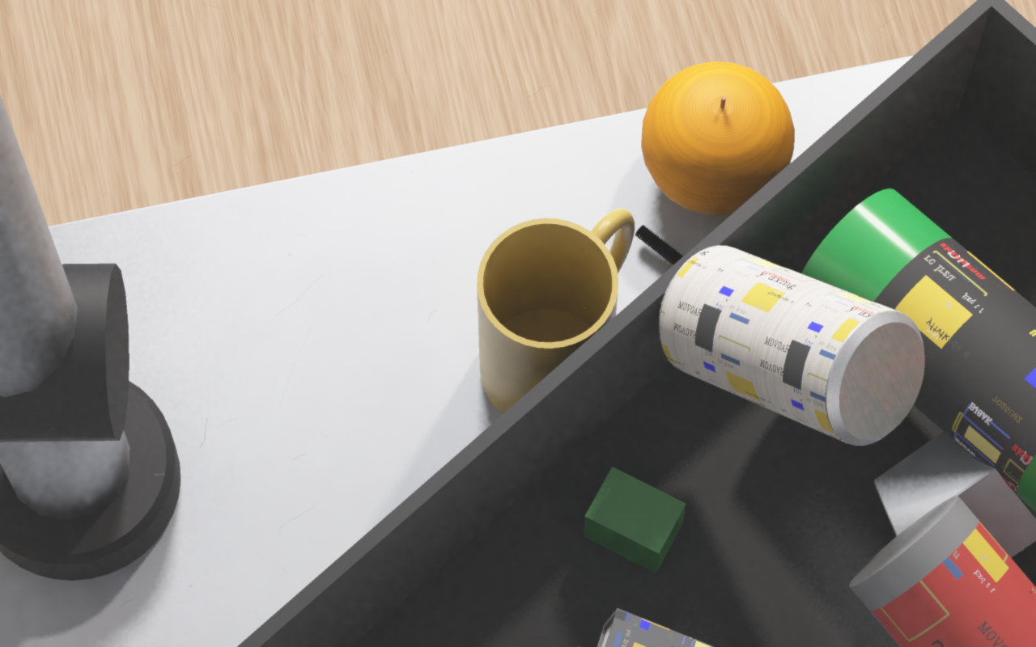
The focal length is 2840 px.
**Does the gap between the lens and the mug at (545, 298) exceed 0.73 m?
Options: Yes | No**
Yes

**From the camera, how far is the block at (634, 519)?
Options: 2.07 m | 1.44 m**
1.44 m

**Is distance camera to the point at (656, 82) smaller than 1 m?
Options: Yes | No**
No

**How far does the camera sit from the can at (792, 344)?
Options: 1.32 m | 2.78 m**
1.32 m

